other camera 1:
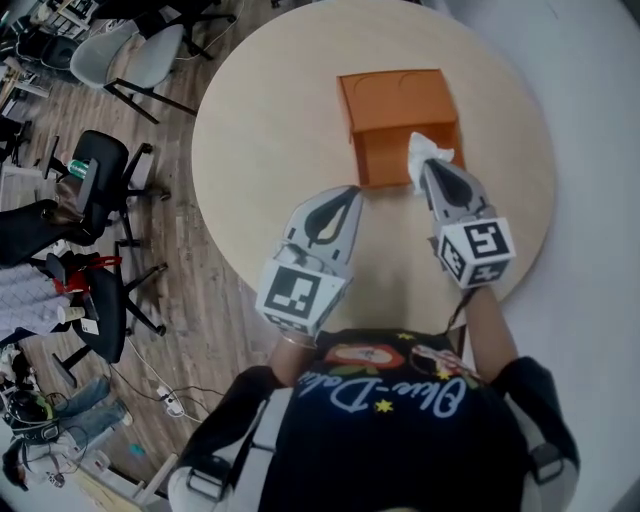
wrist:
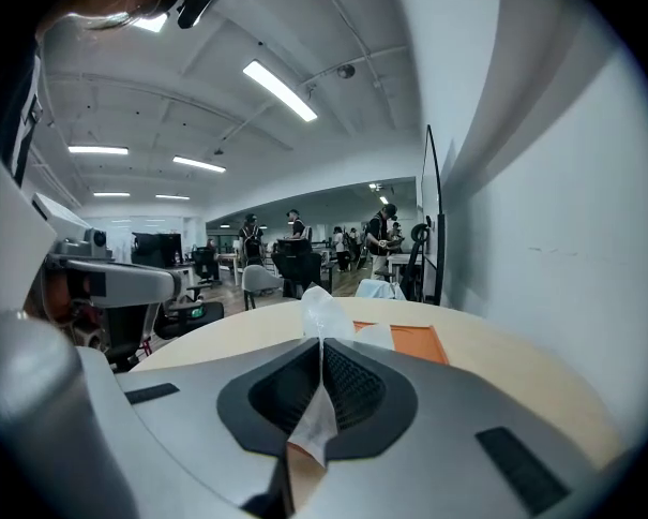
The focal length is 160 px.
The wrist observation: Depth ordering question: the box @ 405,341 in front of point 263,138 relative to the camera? yep
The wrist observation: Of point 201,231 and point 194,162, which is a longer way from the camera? point 201,231
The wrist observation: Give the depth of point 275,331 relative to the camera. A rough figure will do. 0.5 meters
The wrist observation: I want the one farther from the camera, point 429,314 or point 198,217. point 198,217
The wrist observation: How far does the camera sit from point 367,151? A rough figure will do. 2.9 meters
